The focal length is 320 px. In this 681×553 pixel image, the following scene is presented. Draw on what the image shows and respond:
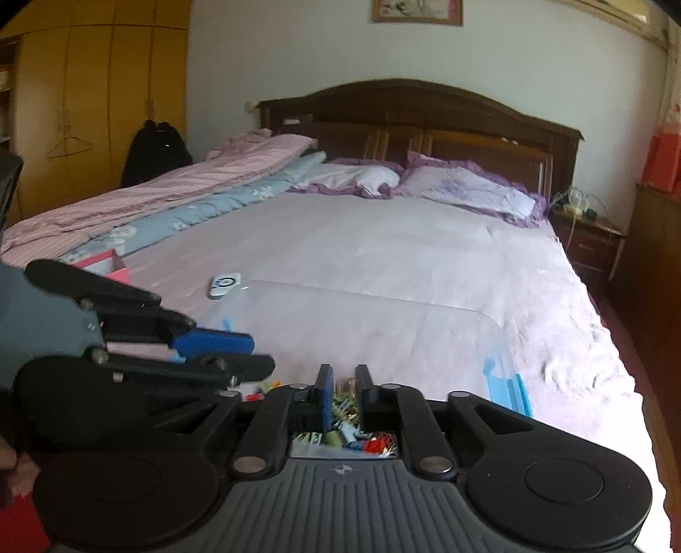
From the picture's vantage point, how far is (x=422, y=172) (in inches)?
61.57

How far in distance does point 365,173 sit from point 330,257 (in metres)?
0.879

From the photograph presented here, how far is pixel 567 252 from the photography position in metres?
1.303

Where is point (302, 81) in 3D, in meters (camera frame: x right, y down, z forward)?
(-0.282, -1.487, 1.804)

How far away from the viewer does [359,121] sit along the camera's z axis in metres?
1.776

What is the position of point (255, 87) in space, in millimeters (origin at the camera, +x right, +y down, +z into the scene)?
(-669, -1585, 1944)

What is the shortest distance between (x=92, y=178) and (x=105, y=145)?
0.897ft

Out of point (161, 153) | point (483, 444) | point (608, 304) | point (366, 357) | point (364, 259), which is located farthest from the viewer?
point (161, 153)

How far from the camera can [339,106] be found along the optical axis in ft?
5.823

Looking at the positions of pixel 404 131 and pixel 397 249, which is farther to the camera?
pixel 404 131

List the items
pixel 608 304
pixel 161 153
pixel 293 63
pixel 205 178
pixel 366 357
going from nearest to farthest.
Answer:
pixel 366 357
pixel 205 178
pixel 608 304
pixel 293 63
pixel 161 153

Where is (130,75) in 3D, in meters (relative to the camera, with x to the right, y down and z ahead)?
(-1.705, -1.771, 1.619)

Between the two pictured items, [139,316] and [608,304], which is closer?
[139,316]

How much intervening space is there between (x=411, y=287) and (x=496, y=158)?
1312mm

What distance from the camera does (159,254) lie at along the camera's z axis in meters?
0.808

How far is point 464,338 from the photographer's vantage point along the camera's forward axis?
1.029 ft

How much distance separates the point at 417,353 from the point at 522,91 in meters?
1.787

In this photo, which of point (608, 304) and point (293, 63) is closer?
point (608, 304)

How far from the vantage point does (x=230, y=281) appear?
627 mm

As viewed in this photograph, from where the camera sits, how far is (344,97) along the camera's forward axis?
173.3 centimetres

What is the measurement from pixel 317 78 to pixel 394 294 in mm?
1867

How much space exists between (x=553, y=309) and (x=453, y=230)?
51.9 cm

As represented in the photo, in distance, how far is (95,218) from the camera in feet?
2.344
